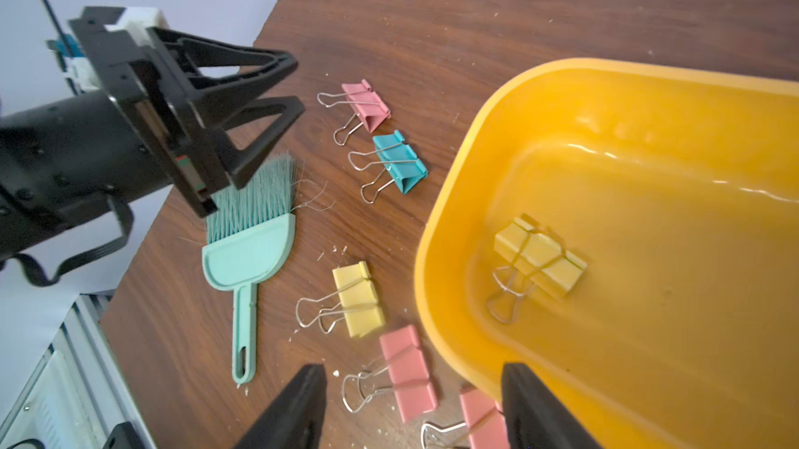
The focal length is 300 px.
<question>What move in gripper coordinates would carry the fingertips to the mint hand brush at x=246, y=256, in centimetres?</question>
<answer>left 15.8 centimetres, down 9.2 centimetres, forward 19.5 centimetres</answer>
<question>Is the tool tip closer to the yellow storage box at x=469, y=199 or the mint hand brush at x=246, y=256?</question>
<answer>the yellow storage box</answer>
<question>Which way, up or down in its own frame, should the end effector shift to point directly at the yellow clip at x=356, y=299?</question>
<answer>down</answer>
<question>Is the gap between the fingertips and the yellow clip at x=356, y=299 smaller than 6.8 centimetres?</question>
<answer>no</answer>
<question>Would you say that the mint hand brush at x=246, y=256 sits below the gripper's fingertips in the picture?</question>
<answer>no</answer>
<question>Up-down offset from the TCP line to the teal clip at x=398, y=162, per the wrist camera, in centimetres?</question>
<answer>up 0.5 centimetres</answer>
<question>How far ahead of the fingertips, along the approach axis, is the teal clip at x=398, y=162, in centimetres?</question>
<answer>about 18.7 centimetres</answer>
